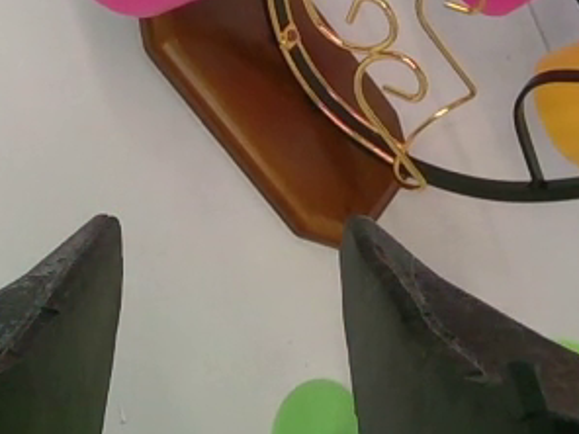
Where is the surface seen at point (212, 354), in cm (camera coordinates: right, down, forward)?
(-4.3, 7.5, 42.5)

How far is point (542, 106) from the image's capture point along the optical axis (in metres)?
0.502

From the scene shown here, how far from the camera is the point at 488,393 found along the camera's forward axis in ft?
0.236

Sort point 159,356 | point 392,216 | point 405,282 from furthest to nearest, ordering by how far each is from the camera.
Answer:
point 392,216 > point 159,356 > point 405,282

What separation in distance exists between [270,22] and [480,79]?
0.817 ft

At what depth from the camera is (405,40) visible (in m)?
0.600

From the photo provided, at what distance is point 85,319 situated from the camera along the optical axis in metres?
0.108

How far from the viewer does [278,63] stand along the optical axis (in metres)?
0.493

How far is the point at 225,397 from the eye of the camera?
1.392 feet

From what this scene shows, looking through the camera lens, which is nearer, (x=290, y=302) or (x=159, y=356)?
(x=159, y=356)

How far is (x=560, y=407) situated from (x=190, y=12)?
426mm

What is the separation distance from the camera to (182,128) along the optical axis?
17.69 inches

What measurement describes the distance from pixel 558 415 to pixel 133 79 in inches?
15.90

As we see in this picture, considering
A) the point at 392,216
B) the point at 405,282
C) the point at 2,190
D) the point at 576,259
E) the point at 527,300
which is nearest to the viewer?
the point at 405,282

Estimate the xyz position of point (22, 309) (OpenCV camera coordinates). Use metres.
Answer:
(-0.033, 0.012, 0.095)

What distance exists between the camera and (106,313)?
0.415ft

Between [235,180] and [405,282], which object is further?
[235,180]

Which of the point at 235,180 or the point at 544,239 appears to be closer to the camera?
the point at 235,180

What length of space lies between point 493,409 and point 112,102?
0.382 m

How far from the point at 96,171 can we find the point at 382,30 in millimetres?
278

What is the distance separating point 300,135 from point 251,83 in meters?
0.046

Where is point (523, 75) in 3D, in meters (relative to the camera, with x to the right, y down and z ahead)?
(0.210, -0.129, 0.694)

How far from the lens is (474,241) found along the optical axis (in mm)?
591
